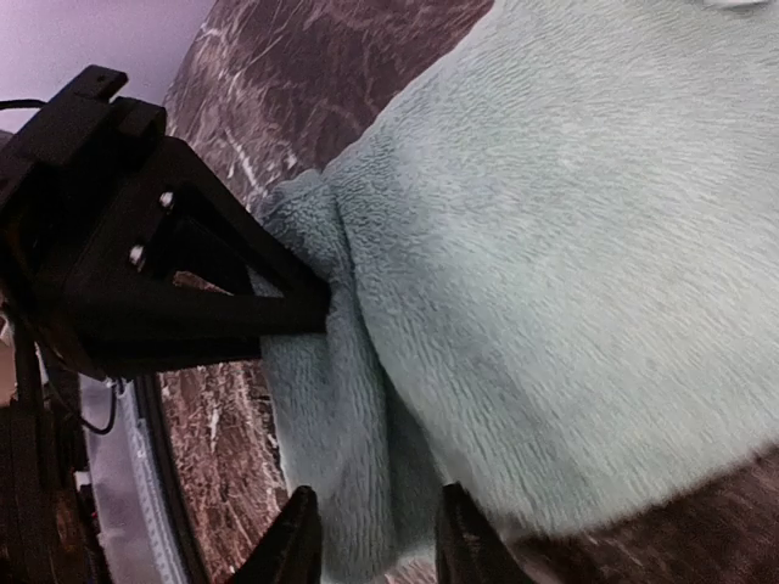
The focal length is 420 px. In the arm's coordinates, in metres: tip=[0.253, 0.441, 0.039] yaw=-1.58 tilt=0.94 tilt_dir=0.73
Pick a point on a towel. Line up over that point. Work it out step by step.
Towel: at (542, 242)
Spot straight below the gripper: (385, 502)
Gap right in the image ≈ 0.036 m
Gap up in the image ≈ 0.063 m
Image right, in the arm's axes = (cos(yaw), sin(yaw)) = (cos(-1.58), sin(-1.58)) = (-0.009, -1.000)
Image up, in the arm's axes = (-sin(yaw), cos(yaw)) = (1.000, -0.009)
Move = gap right × image right + gap up × image up = 0.036 × (-0.009, -1.000) + 0.063 × (1.000, -0.009) = (0.063, -0.037) m
Target = tip + move = (0.253, 0.441) + (0.063, -0.037) = (0.316, 0.404) m
Length of the move = √(0.063² + (-0.037)²) = 0.073 m
Already lined up (within 0.02 m)? 0.073 ≥ 0.02, so no
